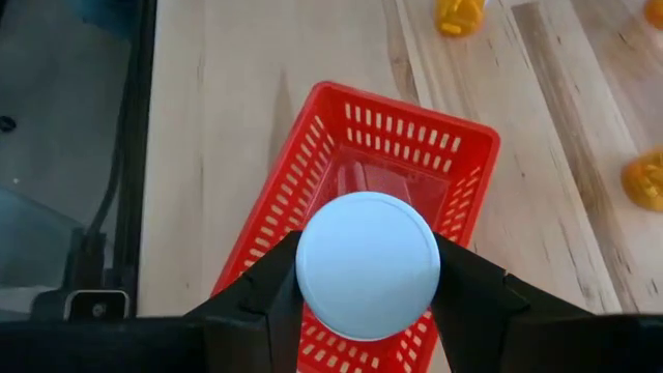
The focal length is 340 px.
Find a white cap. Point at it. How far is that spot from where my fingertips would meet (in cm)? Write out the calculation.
Where the fingertips would meet: at (370, 244), depth ~ 10.9 cm
White cap: at (369, 264), depth ~ 8.2 cm
Forward = object depth - fingertip depth = 8.2 - 10.9 = -2.7 cm
Right of the fingertips ~ -0.3 cm
Down from the fingertips ~ 0.0 cm
Straight-line distance = sqrt(forward**2 + right**2 + down**2) = sqrt((-2.7)**2 + (-0.3)**2 + 0.0**2) = 2.7 cm
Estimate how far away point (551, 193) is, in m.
0.222
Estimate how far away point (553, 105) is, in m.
0.240
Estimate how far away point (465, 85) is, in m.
0.254
